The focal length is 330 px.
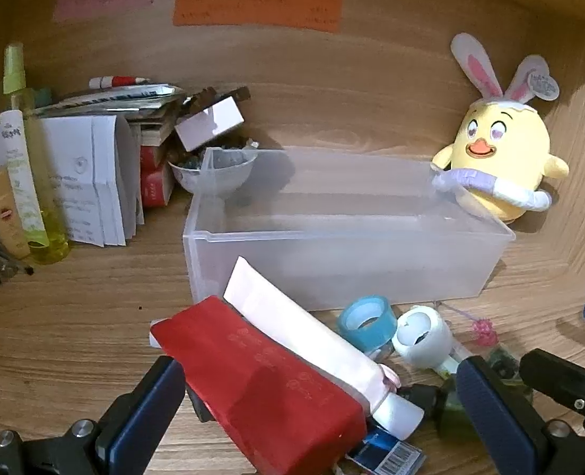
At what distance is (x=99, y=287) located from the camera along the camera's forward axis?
25.0 centimetres

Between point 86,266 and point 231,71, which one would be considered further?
point 231,71

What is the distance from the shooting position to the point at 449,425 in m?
0.14

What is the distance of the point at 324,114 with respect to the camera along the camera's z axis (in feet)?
1.40

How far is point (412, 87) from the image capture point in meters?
0.42

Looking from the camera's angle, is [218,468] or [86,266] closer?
[218,468]

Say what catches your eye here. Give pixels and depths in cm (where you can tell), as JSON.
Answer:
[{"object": "white-pink tube", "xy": [305, 342], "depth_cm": 18.0}, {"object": "blue tape roll", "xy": [368, 320], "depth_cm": 21.7}, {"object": "white tape roll", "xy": [422, 336], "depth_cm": 19.2}, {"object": "clear plastic bin", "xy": [348, 237]}, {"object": "red packet", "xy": [263, 392], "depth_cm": 14.7}]

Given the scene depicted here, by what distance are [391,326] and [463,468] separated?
11.0cm

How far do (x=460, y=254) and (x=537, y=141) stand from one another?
0.25 metres

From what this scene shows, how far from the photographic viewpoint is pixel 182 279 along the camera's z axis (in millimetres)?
269

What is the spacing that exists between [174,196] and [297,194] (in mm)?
158

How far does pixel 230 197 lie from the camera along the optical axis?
1.144 ft

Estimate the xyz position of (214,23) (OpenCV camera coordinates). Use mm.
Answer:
(-103, -268, 336)

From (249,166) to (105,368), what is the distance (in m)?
0.23

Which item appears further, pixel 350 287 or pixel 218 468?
pixel 350 287

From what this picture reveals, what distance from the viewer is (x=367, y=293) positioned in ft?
0.80

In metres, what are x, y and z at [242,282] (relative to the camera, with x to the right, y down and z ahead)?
(-0.032, 0.028, 0.204)

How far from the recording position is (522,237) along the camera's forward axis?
0.38 metres
